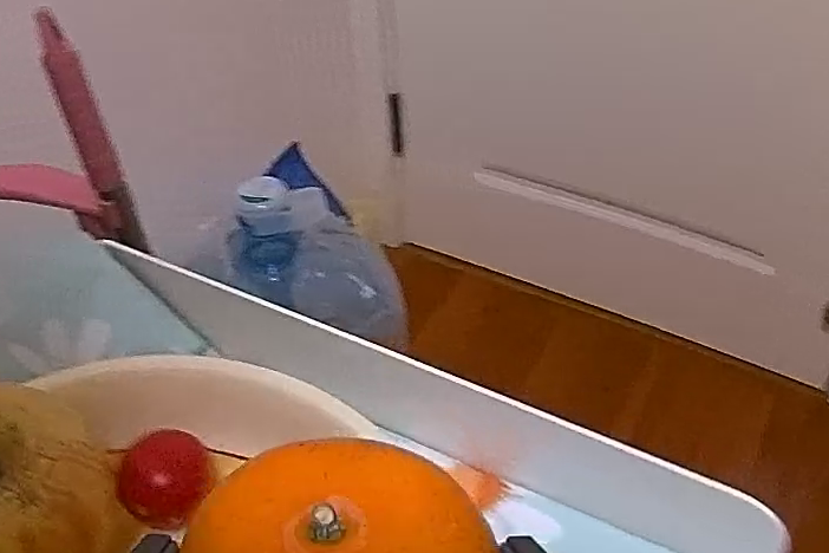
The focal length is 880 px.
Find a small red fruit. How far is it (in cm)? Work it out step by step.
Position in the image: (165, 473)
Edge pixels: (134, 515), (194, 435)
Span in the image = √((194 − 134)² + (515 − 435)²) = 100 px
Actual span ≈ 3.2 cm
Distance from the camera = focal length × actual span / span in the image = 880 × 3.2 / 100 = 28.2 cm
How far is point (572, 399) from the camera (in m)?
1.295
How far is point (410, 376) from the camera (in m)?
0.283
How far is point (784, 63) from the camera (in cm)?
94.8
